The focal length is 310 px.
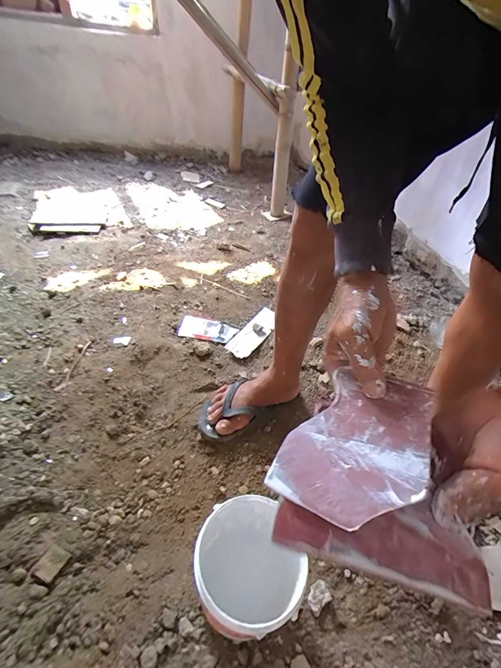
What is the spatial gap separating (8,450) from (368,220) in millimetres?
774

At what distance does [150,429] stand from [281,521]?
522 mm

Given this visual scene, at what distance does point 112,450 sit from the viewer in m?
0.664

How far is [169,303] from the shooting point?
3.429 ft

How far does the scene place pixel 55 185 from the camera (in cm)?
152.8

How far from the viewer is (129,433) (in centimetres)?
69.2

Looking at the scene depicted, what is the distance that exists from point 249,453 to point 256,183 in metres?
1.665

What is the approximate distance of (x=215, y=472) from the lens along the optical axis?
651mm

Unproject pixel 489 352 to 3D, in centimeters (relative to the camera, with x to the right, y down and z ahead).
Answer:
(41.6, 3.3, 54.2)

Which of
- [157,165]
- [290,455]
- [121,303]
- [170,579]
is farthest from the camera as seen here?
[157,165]

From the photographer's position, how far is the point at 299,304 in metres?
0.590

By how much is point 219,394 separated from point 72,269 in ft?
2.631

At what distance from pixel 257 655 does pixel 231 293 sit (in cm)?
89.3

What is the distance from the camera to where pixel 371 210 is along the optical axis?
335mm

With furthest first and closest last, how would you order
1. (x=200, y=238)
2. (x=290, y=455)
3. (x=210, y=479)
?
1. (x=200, y=238)
2. (x=210, y=479)
3. (x=290, y=455)

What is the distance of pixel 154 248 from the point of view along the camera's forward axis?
128.2 centimetres

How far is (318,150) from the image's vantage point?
0.347 metres

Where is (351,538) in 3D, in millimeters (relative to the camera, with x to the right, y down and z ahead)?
(82, 166, 254)

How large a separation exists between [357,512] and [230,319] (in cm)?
80.3

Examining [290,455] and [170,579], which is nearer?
[290,455]

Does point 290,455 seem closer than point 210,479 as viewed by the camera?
Yes

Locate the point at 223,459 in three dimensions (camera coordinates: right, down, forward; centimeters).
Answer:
(-5.8, 26.8, 66.9)

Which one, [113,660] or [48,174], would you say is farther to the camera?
[48,174]
